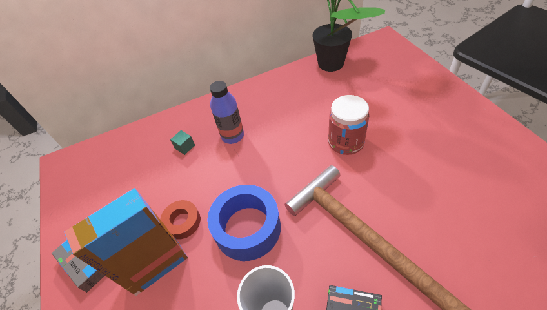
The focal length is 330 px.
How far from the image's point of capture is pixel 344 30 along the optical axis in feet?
2.445

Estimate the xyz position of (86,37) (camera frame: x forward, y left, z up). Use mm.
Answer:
(710, 399, 250)

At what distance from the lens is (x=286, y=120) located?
2.299 feet

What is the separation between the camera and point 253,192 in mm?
542

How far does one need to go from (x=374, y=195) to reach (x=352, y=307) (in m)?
0.198

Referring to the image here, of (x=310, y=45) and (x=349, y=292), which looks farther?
(x=310, y=45)

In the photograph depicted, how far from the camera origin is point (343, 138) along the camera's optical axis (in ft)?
1.931

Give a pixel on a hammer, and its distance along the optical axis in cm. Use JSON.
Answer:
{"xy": [371, 238], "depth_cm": 50.0}

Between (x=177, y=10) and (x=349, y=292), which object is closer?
(x=349, y=292)

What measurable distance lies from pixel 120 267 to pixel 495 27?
1.340m

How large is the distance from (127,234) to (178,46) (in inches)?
21.36

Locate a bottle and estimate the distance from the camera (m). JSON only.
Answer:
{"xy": [226, 113], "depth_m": 0.609}

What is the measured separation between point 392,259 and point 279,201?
8.00 inches

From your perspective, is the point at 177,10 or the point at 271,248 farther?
the point at 177,10

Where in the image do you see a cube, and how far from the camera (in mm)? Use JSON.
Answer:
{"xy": [182, 142], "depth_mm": 651}

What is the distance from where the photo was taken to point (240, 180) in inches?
24.35

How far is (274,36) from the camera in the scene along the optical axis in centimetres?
90.8

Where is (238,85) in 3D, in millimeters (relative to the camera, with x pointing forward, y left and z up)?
(786, 83, 164)

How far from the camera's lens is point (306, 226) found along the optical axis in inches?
21.60

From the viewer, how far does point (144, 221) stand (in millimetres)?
417
